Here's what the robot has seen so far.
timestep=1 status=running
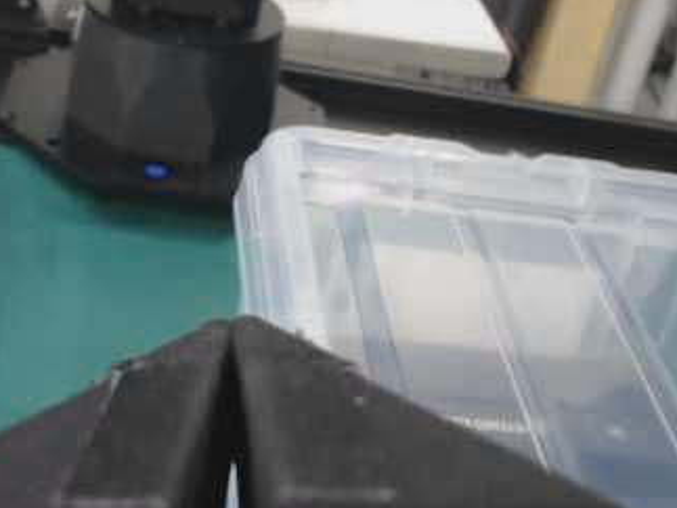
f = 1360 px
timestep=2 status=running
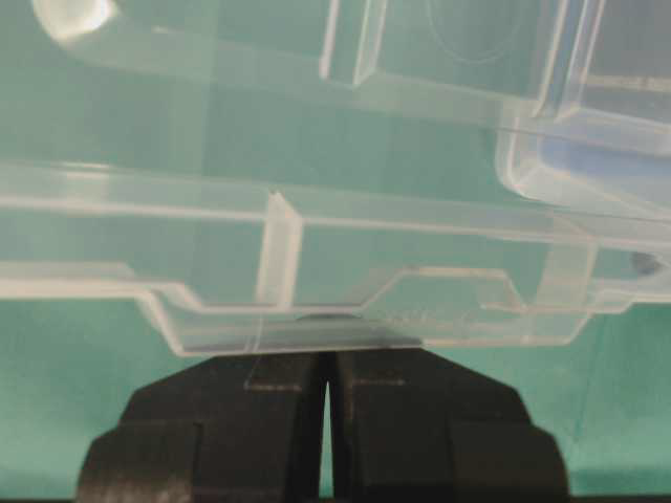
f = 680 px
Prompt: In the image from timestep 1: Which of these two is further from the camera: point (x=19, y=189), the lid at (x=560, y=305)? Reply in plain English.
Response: The farther one is point (x=19, y=189).

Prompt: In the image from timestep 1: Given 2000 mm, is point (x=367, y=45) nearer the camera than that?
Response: yes

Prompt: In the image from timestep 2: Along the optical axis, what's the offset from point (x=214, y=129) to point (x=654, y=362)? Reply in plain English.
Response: 105 mm behind.

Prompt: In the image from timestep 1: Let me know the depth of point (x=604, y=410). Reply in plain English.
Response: Around 481 mm.

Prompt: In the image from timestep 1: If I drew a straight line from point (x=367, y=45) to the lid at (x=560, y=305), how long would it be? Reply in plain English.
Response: ~517 mm

